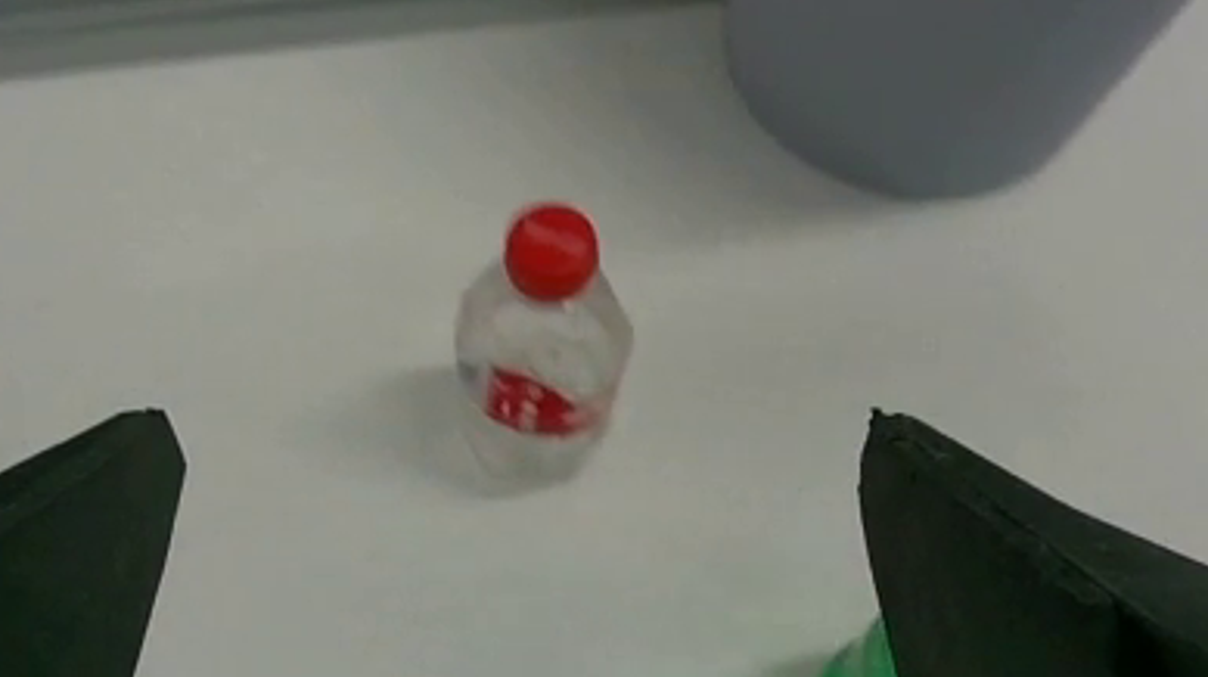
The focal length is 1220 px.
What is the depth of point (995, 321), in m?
0.560
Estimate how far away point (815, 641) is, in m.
0.484
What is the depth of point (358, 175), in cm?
58.1
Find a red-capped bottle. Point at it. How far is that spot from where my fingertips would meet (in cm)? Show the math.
Where the fingertips would meet: pixel (506, 442), depth ≈ 14.9 cm
Red-capped bottle: pixel (544, 333), depth ≈ 40.7 cm
Ahead = object depth − fingertip depth = 40.7 − 14.9 = 25.8 cm
Right of the fingertips ≈ 0.1 cm
Down from the fingertips ≈ -0.4 cm
Straight-line distance = √(ahead² + right² + down²) = √(25.8² + 0.1² + (-0.4)²) = 25.8 cm
